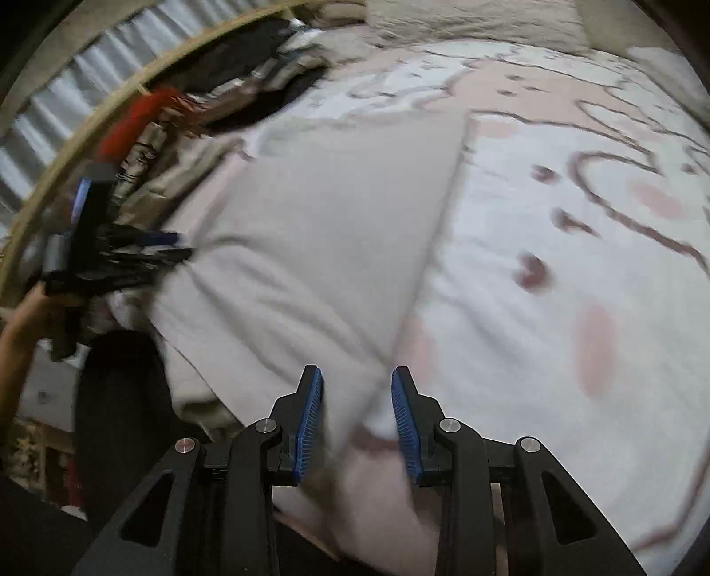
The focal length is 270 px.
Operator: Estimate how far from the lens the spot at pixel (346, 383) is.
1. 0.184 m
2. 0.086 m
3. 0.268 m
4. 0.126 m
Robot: 4. 0.126 m
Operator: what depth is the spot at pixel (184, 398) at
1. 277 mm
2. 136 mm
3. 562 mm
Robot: 2. 136 mm
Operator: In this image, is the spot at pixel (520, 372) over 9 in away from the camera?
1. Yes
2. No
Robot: 2. No
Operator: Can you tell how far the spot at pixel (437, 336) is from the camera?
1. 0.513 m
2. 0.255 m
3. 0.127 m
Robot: 3. 0.127 m
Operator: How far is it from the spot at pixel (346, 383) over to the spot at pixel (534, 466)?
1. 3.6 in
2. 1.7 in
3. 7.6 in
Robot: 1. 3.6 in
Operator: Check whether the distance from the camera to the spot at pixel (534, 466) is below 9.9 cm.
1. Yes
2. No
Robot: 1. Yes
